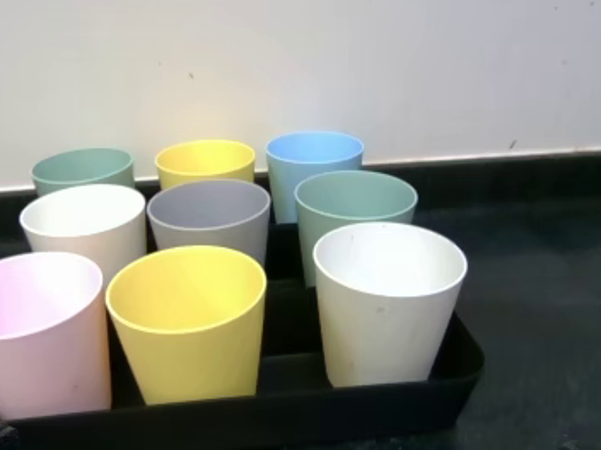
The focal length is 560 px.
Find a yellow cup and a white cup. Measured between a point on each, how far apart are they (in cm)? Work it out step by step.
Yellow cup: at (185, 294), depth ≈ 29.3 cm
White cup: at (390, 265), depth ≈ 30.2 cm
Gap in the image plane ≈ 11.2 cm
Depth gap = 30.2 − 29.3 = 0.9 cm
Total distance = √(gap in the image plane² + depth gap²) = √(11.2² + 0.9²) = 11.2 cm
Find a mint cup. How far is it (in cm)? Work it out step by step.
Position in the image: (344, 196)
Opposite edges: (298, 240), (392, 178)
Span in pixels = √((392 − 298)² + (240 − 178)²) = 113 px
True span ≈ 7.6 cm
Distance = focal length × true span / span in pixels = 560 × 7.6 / 113 = 37.7 cm
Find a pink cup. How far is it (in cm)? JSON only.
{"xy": [21, 314], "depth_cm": 28.8}
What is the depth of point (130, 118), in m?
0.46
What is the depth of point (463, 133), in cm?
48.0
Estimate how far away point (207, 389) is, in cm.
25.4
